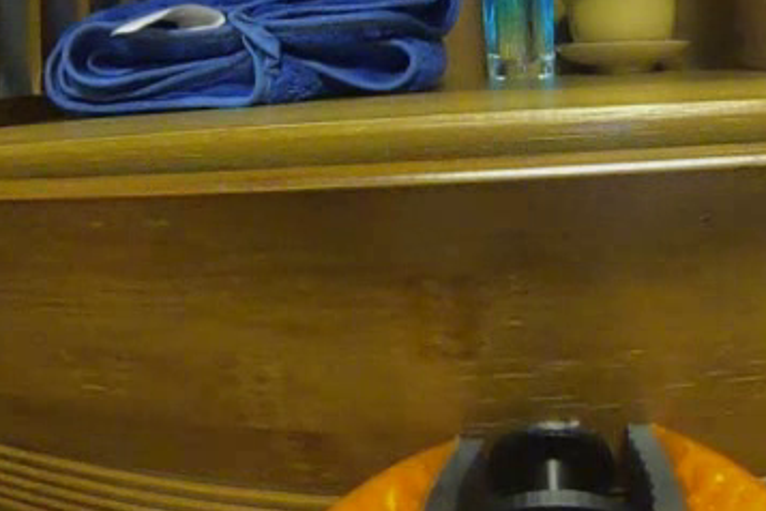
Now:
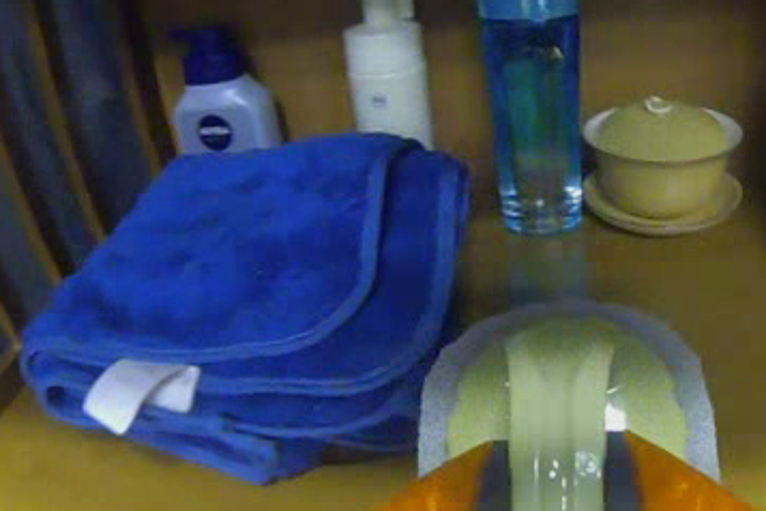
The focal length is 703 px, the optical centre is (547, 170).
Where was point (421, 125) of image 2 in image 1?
out of view
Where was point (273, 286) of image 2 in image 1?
out of view
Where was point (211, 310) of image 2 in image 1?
out of view
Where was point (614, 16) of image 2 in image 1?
out of view
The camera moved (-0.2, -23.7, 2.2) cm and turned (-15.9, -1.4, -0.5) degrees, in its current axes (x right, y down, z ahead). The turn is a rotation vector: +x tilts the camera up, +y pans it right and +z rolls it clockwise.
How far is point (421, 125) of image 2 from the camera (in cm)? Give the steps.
Match in image 1: out of view, so can't triangulate
Depth by eye ≈ 39.8 cm
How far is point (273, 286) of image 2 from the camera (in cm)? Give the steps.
Match in image 1: out of view, so can't triangulate
Depth by eye ≈ 24.7 cm
